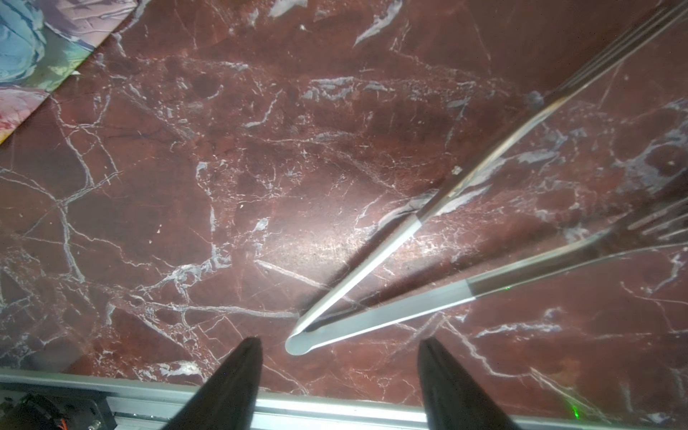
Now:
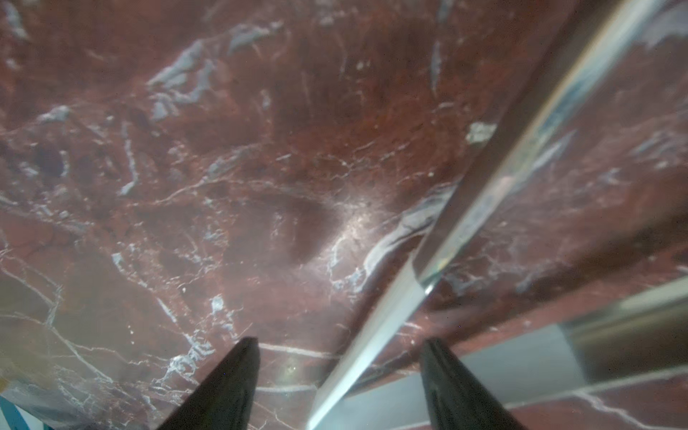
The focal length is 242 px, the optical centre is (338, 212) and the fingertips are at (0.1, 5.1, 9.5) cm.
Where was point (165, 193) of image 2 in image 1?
[278, 137]
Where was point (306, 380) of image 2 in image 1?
[294, 307]
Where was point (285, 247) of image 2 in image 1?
[336, 197]
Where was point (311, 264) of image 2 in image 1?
[347, 213]
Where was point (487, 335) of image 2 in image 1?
[428, 287]
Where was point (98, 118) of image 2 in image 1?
[266, 80]
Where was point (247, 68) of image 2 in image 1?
[368, 99]
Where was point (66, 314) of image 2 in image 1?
[98, 197]
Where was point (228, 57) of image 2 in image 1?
[362, 90]
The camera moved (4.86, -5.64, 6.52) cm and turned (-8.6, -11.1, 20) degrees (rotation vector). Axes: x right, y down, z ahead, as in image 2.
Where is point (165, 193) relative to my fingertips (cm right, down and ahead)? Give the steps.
In image 1: (278, 137)
Lens distortion: small
Corrected for the turn = (278, 137) rotated by (8.6, 11.1, -20) degrees = (295, 117)
Shift in x = 295 - 165 = 130 px
Pixels from centre = 295 - 338 = -43 px
Depth = (focal length · move right - pixels from centre · move ahead) / shift = (242 · 4.86 - (-43) · 6.52) / 130 = (1176.12 - (-280.36)) / 130 = 1456.48 / 130 = 11.2 cm
Right of the camera = (x - centre x) · depth / focal length = (165 - 338) · 11.2 / 242 = -8.0 cm
Down from the camera = (y - centre y) · depth / focal length = (193 - 212) · 11.2 / 242 = -0.9 cm
From the fingertips = (right, down, depth) - fingertips = (-8.0, -0.9, 11.2) - (0.1, 5.1, 9.5) = (-8.1, -6.0, 1.7) cm
Would closing now pinch that exact spot? no
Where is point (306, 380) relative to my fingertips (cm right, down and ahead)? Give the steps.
In image 1: (294, 307)
Lens distortion: small
Corrected for the turn = (294, 307) rotated by (8.6, 11.1, -20) degrees = (369, 268)
Shift in y = 268 - 380 = -112 px
Pixels from centre = 268 - 212 = 56 px
Depth = (focal length · move down - pixels from centre · move ahead) / shift = (242 · (-5.64) - 56 · 6.52) / (-112) = (-1364.88 - 365.12) / (-112) = -1730 / (-112) = 15.4 cm
Right of the camera ≈ -2.0 cm
Down from the camera ≈ 10.0 cm
From the fingertips = (right, down, depth) - fingertips = (-2.0, 10.0, 15.4) - (0.1, 5.1, 9.5) = (-2.1, 4.9, 5.9) cm
Would closing now pinch that exact spot? no
